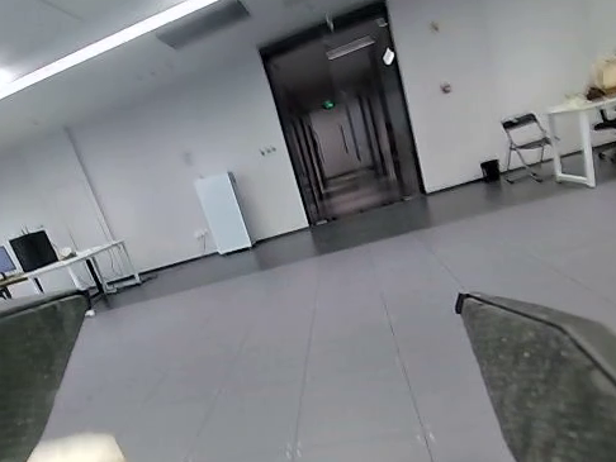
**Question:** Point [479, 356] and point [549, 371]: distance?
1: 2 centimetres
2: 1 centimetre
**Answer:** 1: 2 centimetres

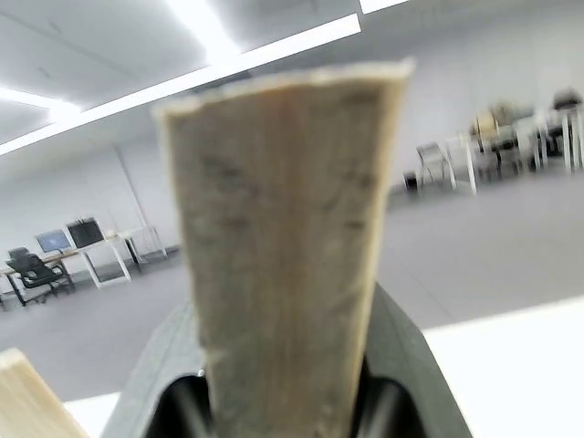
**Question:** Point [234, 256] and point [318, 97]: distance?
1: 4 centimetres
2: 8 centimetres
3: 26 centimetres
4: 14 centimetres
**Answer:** 1: 4 centimetres

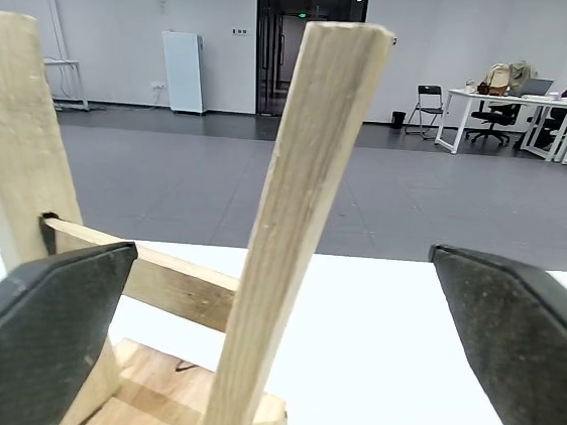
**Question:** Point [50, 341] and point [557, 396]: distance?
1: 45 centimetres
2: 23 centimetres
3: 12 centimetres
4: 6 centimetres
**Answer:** 3: 12 centimetres

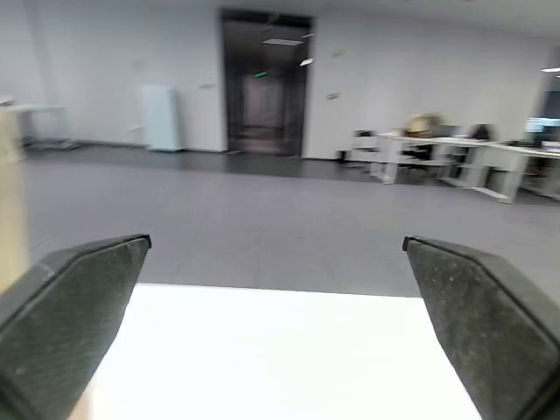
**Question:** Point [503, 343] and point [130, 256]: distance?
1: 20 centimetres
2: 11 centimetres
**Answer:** 2: 11 centimetres

